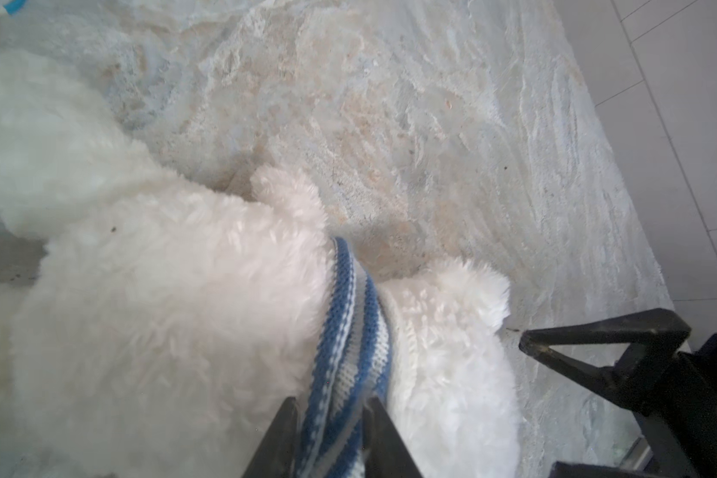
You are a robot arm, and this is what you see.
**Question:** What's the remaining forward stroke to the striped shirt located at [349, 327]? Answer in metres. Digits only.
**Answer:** 0.022

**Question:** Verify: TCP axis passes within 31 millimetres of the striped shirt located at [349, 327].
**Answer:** yes

